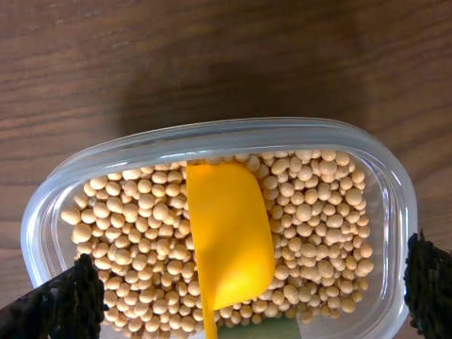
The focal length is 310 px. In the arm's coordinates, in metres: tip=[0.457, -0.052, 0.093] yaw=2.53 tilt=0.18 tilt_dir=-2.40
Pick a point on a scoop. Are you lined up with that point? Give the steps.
Scoop: at (228, 212)
Spot straight below the gripper: (239, 227)
Gap right in the image ≈ -0.005 m
Gap up in the image ≈ 0.007 m
Image right, in the arm's axes = (cos(yaw), sin(yaw)) = (cos(2.53), sin(2.53)) = (-0.819, 0.574)
Image up, in the arm's axes = (-sin(yaw), cos(yaw)) = (-0.574, -0.819)
Move = gap right * image right + gap up * image up = -0.005 * (-0.819, 0.574) + 0.007 * (-0.574, -0.819) = (0.000, -0.009) m
Goal = tip + move = (0.457, -0.052) + (0.000, -0.009) = (0.457, -0.061) m
Length of the move = sqrt(0.000^2 + (-0.009)^2) = 0.009 m
Lined up (within 0.02 m)? 0.009 < 0.02, so yes
